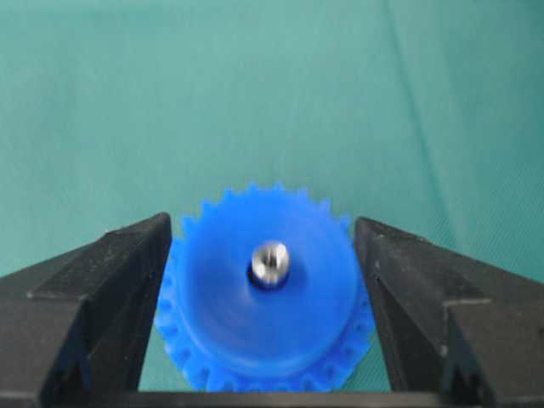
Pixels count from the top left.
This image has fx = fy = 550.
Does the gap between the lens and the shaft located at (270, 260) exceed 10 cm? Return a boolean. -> true
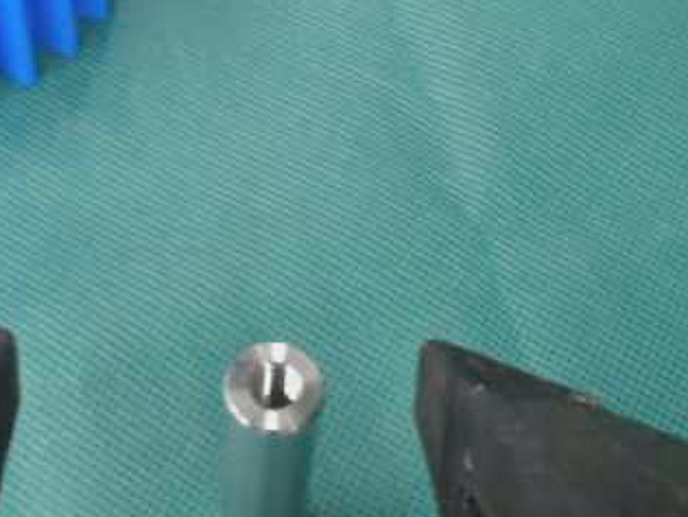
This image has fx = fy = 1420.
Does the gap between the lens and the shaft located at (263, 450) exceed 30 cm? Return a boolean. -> false
